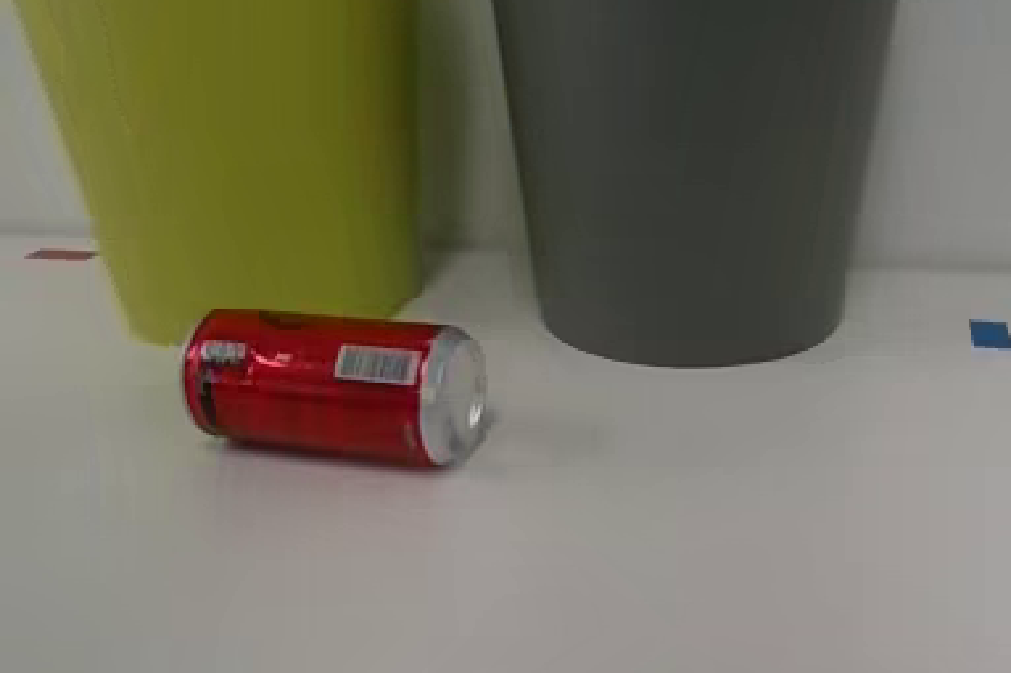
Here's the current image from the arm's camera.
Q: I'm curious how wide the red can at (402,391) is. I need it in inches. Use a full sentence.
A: The real-world width of the red can at (402,391) is close to 2.0 inches.
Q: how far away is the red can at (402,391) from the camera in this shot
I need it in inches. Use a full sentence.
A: The range from the camera to the red can at (402,391) is 14.5 inches.
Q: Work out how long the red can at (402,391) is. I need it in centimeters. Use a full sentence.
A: The longest measurement of the red can at (402,391) is around 11.2 centimeters.
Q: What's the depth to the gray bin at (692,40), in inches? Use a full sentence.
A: From the viewpoint of this photo, the gray bin at (692,40) is 15.9 inches away.
